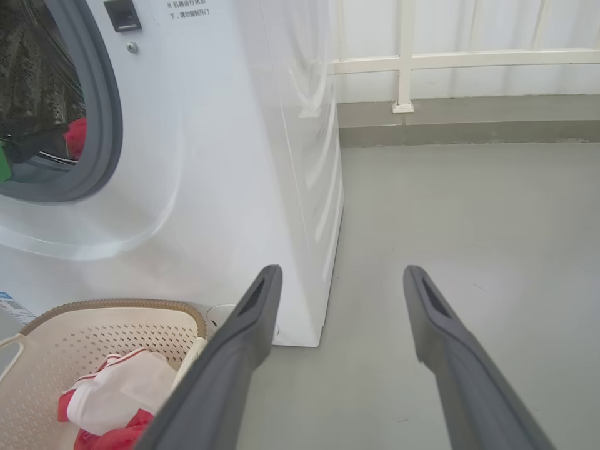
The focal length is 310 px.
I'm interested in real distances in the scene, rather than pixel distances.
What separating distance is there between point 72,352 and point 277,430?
1.149 ft

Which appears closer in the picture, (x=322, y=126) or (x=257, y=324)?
(x=257, y=324)

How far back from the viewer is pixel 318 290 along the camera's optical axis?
1.530 feet

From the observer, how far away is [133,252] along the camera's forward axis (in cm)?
39.7

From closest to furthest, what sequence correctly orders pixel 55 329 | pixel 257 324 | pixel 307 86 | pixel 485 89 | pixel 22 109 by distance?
pixel 257 324 < pixel 307 86 < pixel 55 329 < pixel 22 109 < pixel 485 89

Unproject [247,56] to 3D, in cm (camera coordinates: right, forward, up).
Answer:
(-3.7, 23.4, 12.0)

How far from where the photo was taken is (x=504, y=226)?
0.658 metres

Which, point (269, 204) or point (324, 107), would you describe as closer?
point (269, 204)

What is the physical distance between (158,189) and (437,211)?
0.626 meters

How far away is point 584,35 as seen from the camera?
883mm

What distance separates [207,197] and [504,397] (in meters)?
0.301

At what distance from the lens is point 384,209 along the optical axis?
2.551 feet

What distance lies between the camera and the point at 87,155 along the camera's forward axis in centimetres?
33.8

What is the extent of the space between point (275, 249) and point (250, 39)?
19.5 centimetres

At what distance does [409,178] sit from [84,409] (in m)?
0.849

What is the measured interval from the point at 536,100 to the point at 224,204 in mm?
1197

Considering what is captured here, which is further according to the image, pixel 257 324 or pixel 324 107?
pixel 324 107

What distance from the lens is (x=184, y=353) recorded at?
19.89 inches

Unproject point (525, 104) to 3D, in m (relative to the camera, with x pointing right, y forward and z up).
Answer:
(0.763, 0.993, 0.413)

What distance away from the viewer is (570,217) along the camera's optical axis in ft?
2.109

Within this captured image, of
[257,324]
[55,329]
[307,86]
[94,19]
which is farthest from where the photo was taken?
[55,329]

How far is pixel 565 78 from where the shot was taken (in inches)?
39.55

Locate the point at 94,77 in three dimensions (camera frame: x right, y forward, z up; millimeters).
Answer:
(-174, 283, 124)
